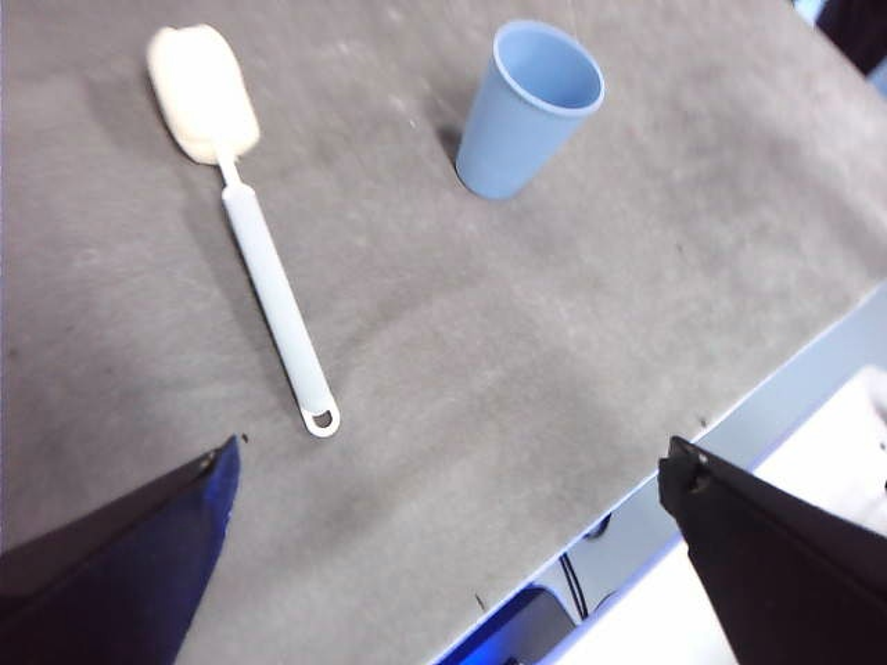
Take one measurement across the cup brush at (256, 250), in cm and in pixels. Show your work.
True size ~ 26.8 cm
Opposite edges: (180, 29), (320, 435)
Size in pixels = sqrt((320 - 180)**2 + (435 - 29)**2) = 429 px
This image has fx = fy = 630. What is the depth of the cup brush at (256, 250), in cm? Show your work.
Distance = focal length * true size / size in pixels = 630 * 26.8 / 429 = 39.4 cm
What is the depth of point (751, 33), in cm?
78.5
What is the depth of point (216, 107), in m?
0.394
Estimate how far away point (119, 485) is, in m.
0.313
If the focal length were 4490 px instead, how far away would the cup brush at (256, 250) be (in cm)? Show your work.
Distance = focal length * true size / size in pixels = 4490 * 26.8 / 429 = 280.5 cm
